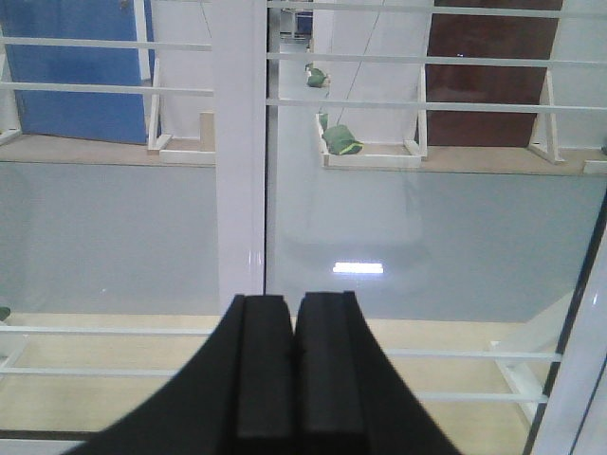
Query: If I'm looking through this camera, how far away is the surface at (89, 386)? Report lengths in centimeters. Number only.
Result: 117.8
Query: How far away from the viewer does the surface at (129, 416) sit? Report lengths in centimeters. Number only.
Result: 7.3
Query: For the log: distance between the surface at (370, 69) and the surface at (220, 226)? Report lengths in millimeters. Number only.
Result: 346
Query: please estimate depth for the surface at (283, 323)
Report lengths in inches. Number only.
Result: 3.9
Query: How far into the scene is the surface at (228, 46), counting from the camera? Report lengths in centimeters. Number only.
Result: 64.4
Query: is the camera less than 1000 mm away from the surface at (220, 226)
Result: yes
